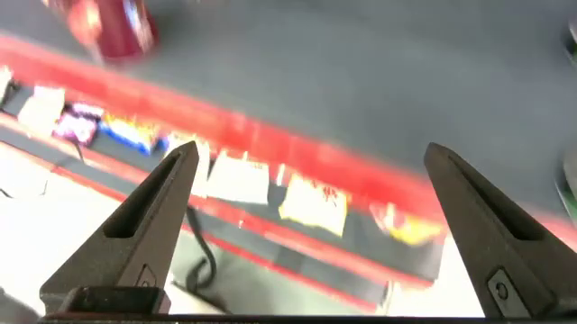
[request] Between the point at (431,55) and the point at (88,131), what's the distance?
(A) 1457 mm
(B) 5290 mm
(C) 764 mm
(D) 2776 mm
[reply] C
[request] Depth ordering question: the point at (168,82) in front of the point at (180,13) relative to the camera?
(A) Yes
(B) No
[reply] A
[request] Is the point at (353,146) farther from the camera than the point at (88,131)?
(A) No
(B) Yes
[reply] A
